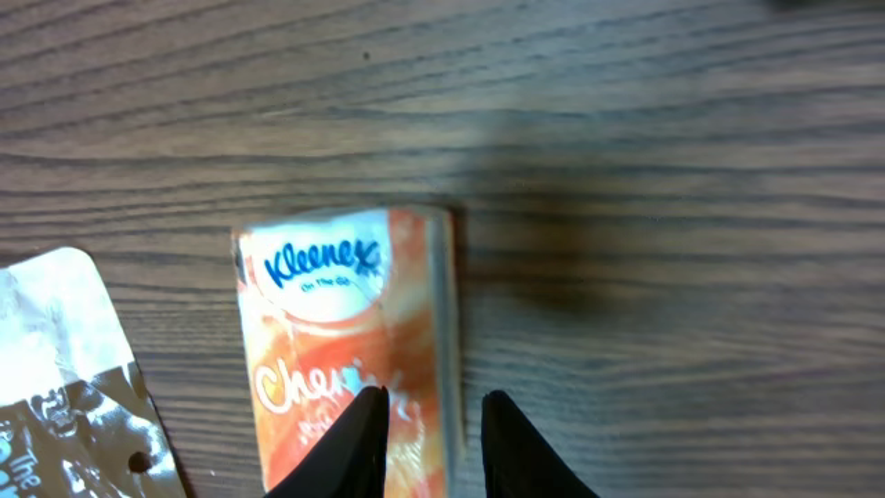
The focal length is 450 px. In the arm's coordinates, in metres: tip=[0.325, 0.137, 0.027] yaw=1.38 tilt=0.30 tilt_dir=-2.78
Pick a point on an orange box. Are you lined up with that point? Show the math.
Orange box: pixel (346, 285)
Spot straight below the gripper: (454, 360)
Gap right in the picture ≈ -0.022 m
Gap up in the picture ≈ 0.025 m
Picture right, in the arm's axes = (cos(yaw), sin(yaw)) = (cos(1.38), sin(1.38)) = (0.190, 0.982)
Picture up, in the arm's axes = (-sin(yaw), cos(yaw)) = (-0.982, 0.190)
Move = gap right × picture right + gap up × picture up = -0.022 × (0.190, 0.982) + 0.025 × (-0.982, 0.190) = (-0.029, -0.017) m
Target = tip + move = (0.325, 0.137) + (-0.029, -0.017) = (0.296, 0.120) m
Distance to move = √((-0.029)² + (-0.017)²) = 0.034 m
Lined up (within 0.02 m)? 0.034 ≥ 0.02, so no
